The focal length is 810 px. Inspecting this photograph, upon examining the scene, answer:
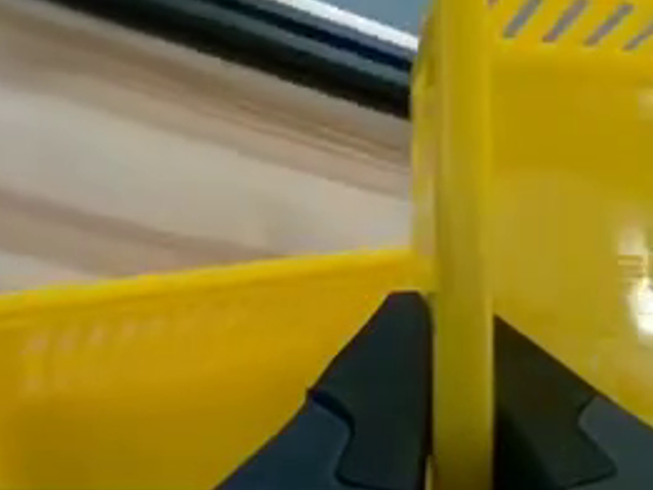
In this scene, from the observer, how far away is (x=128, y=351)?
22.0 cm

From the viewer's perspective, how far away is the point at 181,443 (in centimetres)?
23.9

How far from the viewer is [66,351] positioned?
20.9 cm

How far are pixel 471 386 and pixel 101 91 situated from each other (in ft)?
0.745

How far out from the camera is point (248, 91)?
11.79 inches

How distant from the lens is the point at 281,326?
0.759 ft

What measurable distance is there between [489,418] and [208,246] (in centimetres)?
20.1

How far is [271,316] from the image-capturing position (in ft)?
0.736

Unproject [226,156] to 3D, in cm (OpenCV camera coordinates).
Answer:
(-3.5, -3.2, 28.6)

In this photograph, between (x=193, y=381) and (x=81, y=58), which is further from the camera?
(x=81, y=58)

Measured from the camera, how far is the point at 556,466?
0.206 ft

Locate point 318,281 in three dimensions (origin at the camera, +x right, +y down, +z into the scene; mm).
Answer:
(-2, 9, 213)

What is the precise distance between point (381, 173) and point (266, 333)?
0.098 metres

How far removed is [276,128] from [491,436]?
23.2cm

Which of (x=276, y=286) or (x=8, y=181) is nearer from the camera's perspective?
(x=276, y=286)

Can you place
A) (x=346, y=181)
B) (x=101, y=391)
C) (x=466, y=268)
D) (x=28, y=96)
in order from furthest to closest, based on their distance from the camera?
(x=346, y=181), (x=28, y=96), (x=101, y=391), (x=466, y=268)

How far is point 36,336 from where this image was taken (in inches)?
7.67

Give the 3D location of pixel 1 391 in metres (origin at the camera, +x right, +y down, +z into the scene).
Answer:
(-0.079, 0.035, 0.203)

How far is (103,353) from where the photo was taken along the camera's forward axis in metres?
0.218

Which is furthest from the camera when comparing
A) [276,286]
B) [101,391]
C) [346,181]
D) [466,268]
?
[346,181]

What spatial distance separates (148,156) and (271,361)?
8.2 cm

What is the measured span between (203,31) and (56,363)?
0.136 metres
